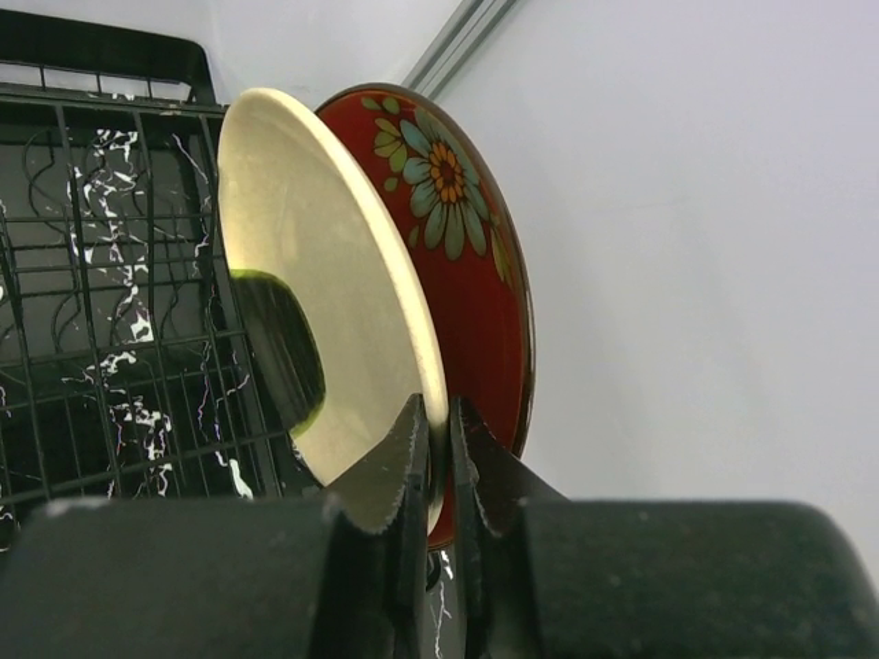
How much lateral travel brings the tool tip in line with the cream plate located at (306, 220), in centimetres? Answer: 5.0 left
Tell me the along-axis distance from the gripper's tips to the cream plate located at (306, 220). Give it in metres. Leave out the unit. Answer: 0.082
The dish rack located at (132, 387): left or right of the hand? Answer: left
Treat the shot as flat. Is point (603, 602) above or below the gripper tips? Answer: below
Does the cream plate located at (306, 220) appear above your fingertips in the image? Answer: yes
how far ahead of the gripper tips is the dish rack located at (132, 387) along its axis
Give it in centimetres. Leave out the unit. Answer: 14.2
